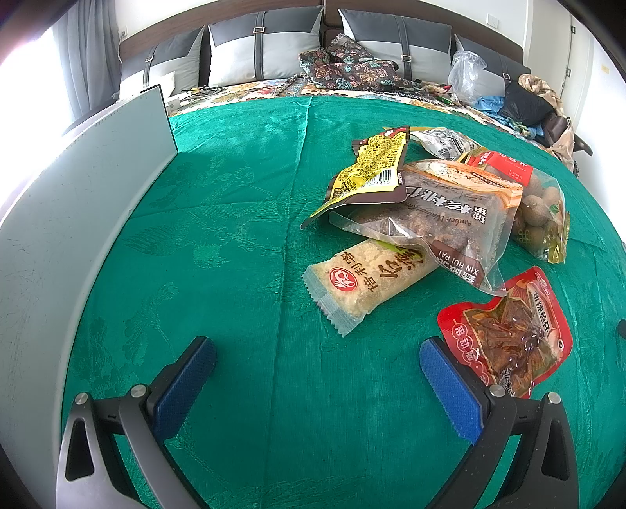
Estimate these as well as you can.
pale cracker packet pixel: column 368, row 280
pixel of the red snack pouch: column 509, row 329
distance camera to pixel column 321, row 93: 25.5 in
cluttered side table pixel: not visible
